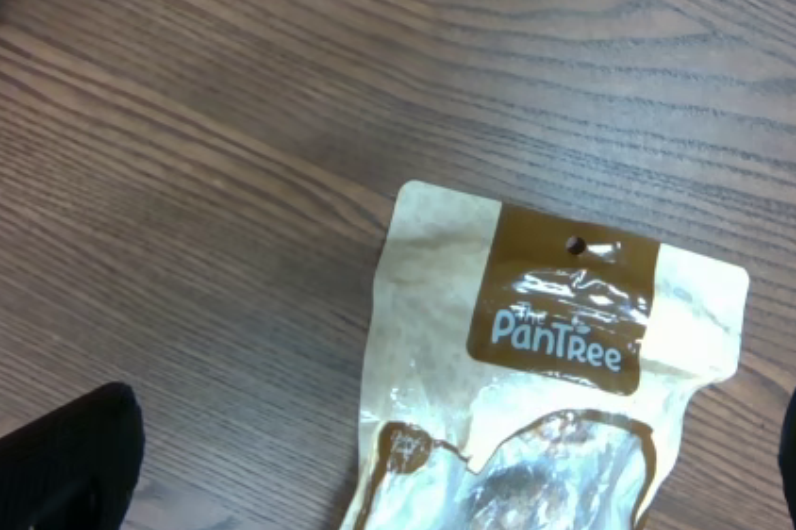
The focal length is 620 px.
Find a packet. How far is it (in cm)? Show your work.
Position in the image: (553, 334)
Edges: (367, 358), (684, 403)
Size in the image = √((684 - 367)² + (403 - 358)²) = 320 px
Real size ≈ 13.6 cm
Depth = focal length × real size / size in the image = 620 × 13.6 / 320 = 26.4 cm
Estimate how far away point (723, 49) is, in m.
0.258
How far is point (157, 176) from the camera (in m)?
0.263
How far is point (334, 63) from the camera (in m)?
0.258
